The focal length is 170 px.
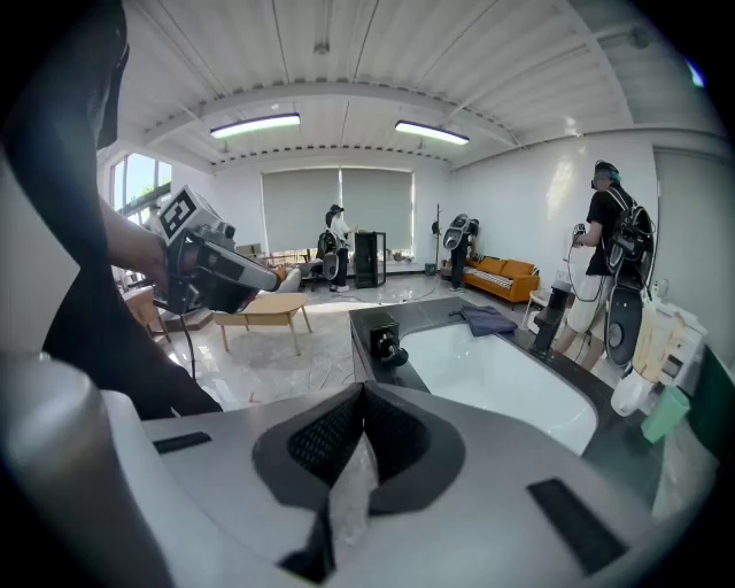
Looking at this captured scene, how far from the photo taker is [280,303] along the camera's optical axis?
4.906 feet

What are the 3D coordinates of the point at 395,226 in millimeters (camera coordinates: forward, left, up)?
(3776, -658, 1587)

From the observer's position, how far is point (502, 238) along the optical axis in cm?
273.9

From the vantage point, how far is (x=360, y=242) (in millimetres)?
3099

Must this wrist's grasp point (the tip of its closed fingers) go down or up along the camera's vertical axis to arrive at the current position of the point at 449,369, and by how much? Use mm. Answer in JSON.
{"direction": "down", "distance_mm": 117}

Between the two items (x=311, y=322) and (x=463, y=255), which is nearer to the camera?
(x=311, y=322)

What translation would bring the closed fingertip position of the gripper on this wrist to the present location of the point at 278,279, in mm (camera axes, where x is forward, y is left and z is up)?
(104, 108, 74)

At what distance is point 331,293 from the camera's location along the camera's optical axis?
3.07 metres

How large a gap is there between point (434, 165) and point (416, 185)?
0.78 m

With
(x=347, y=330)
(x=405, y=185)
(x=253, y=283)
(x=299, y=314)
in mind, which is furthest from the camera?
(x=405, y=185)

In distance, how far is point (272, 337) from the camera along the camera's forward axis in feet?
5.73

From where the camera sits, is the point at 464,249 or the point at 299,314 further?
the point at 464,249

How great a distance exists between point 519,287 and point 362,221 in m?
3.23

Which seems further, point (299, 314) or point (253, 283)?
point (299, 314)

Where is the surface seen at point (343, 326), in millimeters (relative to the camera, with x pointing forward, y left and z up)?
(1972, 266, -356)

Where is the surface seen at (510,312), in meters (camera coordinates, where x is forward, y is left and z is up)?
(2.106, -2.104, -0.248)

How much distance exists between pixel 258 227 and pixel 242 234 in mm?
394

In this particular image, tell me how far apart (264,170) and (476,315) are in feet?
14.41

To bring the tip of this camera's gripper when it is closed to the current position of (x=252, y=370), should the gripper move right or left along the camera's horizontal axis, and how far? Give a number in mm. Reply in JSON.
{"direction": "left", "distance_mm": 973}

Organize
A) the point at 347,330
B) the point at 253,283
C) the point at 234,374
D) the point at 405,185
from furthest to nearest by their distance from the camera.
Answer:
the point at 405,185 > the point at 347,330 > the point at 234,374 > the point at 253,283

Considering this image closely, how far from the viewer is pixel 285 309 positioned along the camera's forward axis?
137.9 centimetres

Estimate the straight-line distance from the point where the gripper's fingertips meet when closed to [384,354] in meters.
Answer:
0.25

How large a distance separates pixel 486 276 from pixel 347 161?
3623mm

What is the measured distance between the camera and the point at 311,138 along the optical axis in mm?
2546

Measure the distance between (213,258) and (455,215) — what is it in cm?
485.0

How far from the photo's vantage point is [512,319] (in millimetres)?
1924

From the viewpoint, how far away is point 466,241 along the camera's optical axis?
10.124 feet
